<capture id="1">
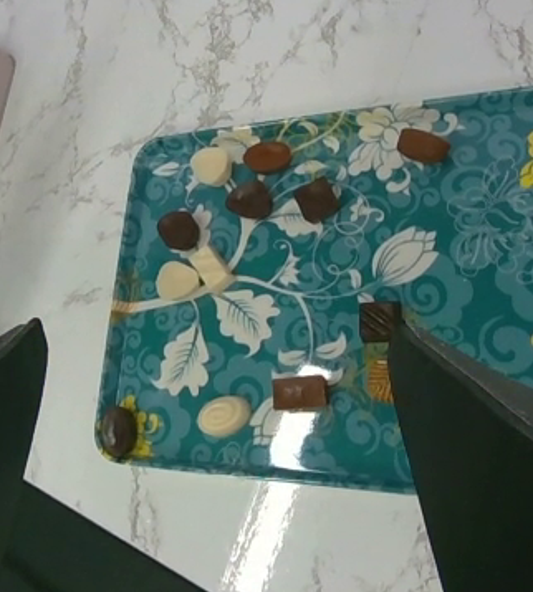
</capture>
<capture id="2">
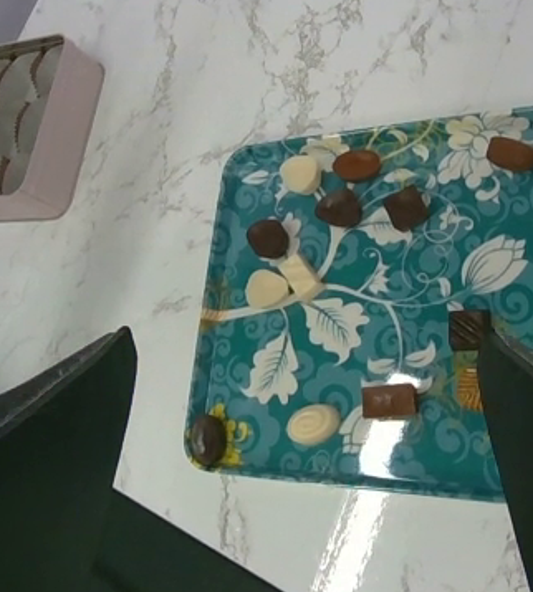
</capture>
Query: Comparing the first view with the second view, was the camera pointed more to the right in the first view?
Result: yes
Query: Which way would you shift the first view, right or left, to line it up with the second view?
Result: right
